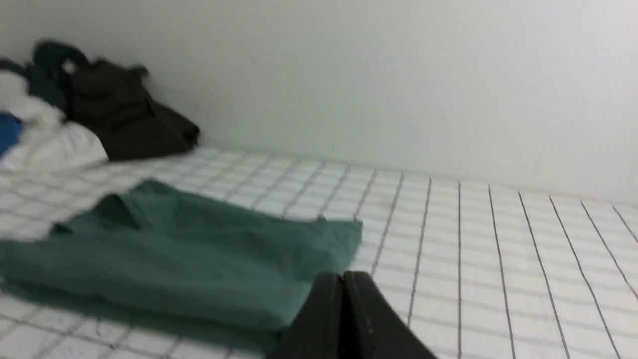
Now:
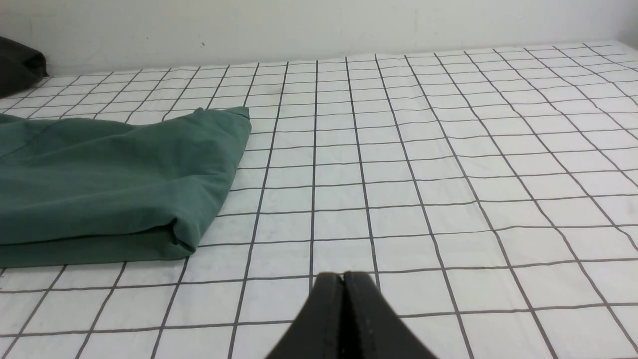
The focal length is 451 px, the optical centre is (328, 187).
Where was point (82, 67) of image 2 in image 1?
[226, 142]
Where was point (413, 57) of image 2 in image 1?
[528, 196]
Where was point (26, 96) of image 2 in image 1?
[176, 160]
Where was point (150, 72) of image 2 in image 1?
[280, 158]
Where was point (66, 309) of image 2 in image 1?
out of view
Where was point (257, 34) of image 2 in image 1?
[380, 145]
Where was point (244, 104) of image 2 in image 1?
[357, 212]
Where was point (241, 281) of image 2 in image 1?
out of view
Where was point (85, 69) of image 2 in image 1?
[227, 144]
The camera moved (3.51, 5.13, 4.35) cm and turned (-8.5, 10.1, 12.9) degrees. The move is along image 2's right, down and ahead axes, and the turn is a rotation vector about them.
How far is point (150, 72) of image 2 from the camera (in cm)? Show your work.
Match in image 1: (280, 158)
Lens distortion: small
With the camera's turn undone = (280, 158) rotated by (8.5, -10.1, -12.9) degrees = (183, 109)
Parallax in y = 109 - 72 = 37 px
Pixels from centre = 109 - 187 = -78 px
Depth = (focal length * move down - pixels from centre * move ahead) / parallax = (451 * 5.13 - (-78) * 4.35) / 37 = (2313.63 - (-339.3)) / 37 = 2652.93 / 37 = 71.7 cm
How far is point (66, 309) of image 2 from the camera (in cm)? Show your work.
Match in image 1: out of view, so can't triangulate
Estimated depth ~ 31.2 cm
